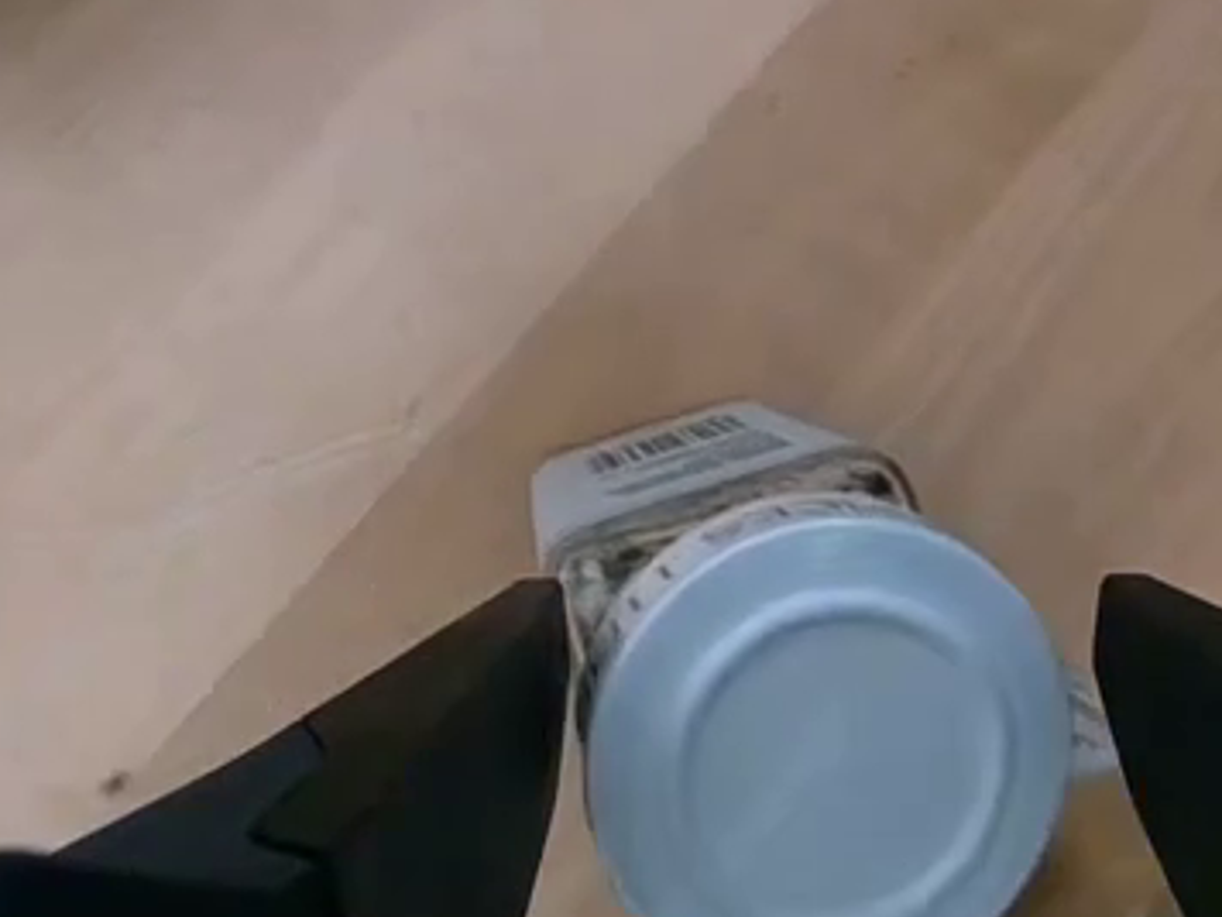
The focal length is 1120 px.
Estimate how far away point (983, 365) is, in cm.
20.8
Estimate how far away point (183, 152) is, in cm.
17.8
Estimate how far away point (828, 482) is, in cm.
11.8
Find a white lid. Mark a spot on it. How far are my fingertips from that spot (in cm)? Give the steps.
Where the fingertips would meet: pixel (819, 639), depth: about 11.0 cm
White lid: pixel (832, 712), depth: about 9.5 cm
Ahead = object depth - fingertip depth = 9.5 - 11.0 = -1.5 cm
Right of the fingertips: about 0.0 cm
Down from the fingertips: about 0.4 cm
Straight-line distance = sqrt(ahead^2 + right^2 + down^2) = sqrt((-1.5)^2 + 0.0^2 + 0.4^2) = 1.6 cm
